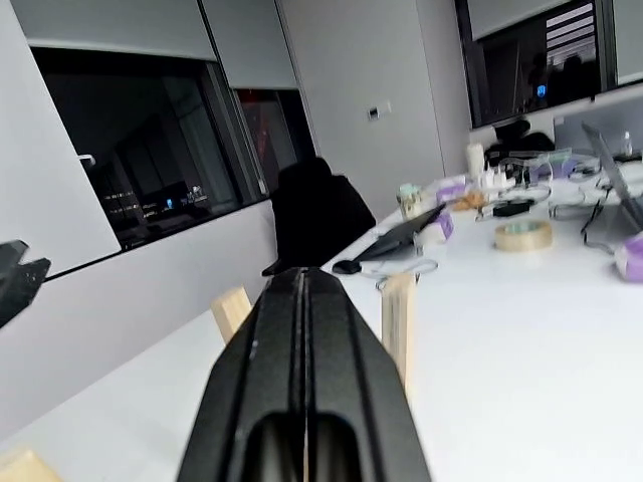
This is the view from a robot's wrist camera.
Q: please estimate depth for the spot at [115, 247]
A: about 127.0 centimetres
Q: Looking at this photo, what's the depth of the spot at [461, 425]?
A: about 34.4 centimetres
Q: Quick one: depth of the spot at [543, 414]?
A: about 32.9 centimetres
Q: camera to the spot at [524, 468] distance pls
A: about 28.4 centimetres
Q: Compute the depth of the spot at [604, 366] in camera coordinates.
A: about 36.0 centimetres
